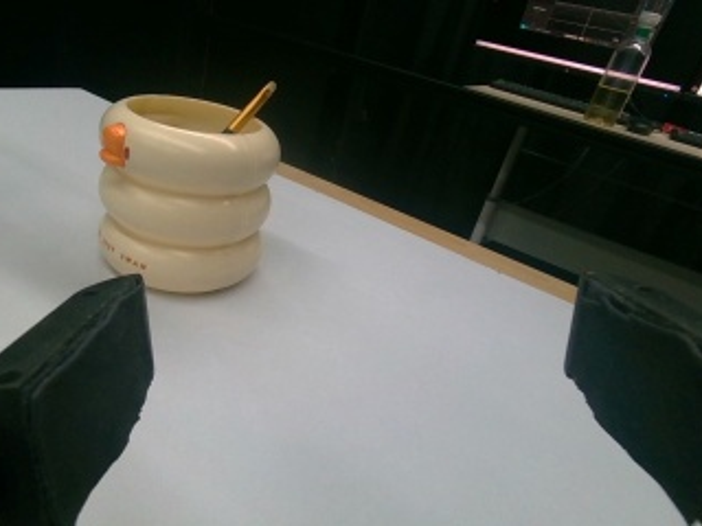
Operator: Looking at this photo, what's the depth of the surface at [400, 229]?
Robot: 47.5cm
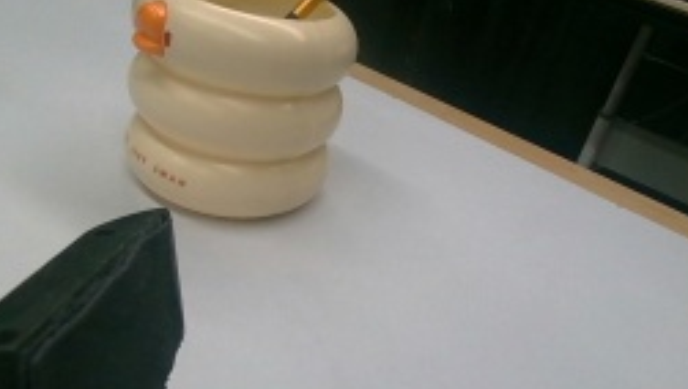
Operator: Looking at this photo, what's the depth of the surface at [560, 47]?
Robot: 160.0cm
